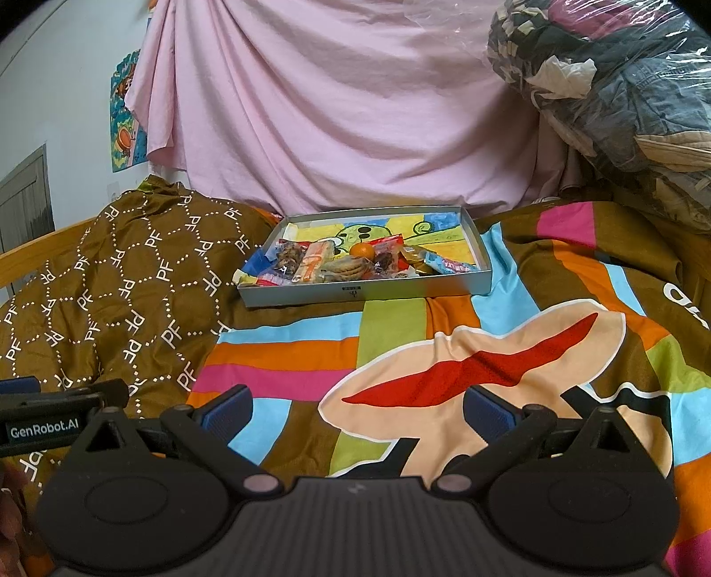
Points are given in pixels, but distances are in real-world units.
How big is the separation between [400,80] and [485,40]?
0.201m

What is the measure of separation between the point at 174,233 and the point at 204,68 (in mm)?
404

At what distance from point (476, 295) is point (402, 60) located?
0.481m

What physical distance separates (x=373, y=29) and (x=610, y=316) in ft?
2.221

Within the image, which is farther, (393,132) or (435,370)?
(393,132)

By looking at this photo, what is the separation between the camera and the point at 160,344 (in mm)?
364

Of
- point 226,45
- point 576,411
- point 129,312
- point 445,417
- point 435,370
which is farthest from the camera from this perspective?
point 226,45

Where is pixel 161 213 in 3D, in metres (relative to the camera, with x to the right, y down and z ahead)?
(-0.356, -0.172, 0.505)

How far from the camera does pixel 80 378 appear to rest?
296 millimetres

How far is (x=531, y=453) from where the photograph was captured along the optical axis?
2.69 inches

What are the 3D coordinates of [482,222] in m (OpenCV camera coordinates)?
(0.221, -0.153, 0.547)

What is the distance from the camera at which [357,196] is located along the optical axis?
0.599 m

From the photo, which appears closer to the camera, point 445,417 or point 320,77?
point 445,417

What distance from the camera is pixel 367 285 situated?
41.3 centimetres

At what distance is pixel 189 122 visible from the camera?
22.73 inches

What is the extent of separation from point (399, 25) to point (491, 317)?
2.024 ft

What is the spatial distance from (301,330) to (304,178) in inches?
13.80

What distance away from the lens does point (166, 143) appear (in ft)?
2.007

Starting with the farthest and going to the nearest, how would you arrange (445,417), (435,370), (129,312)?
1. (129,312)
2. (435,370)
3. (445,417)

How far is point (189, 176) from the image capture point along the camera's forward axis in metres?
0.613

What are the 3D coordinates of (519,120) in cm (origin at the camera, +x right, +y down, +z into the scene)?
(32.7, -38.1, 53.4)

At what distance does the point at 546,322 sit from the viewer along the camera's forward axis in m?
0.312
